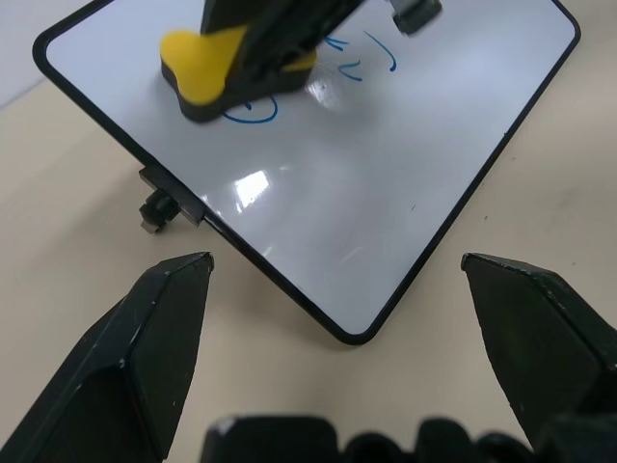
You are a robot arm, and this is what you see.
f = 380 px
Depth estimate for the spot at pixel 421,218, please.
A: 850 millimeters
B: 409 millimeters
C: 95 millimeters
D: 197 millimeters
D
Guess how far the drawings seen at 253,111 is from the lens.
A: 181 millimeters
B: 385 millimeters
A
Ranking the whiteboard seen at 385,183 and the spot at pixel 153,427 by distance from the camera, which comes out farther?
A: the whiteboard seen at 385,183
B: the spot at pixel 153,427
A
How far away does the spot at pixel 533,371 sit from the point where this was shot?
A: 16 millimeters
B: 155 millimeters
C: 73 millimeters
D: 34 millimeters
C
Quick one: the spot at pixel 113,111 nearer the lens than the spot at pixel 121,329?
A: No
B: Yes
A
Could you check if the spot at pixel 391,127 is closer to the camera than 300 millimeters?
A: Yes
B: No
A
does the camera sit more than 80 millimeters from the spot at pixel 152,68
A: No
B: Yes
B
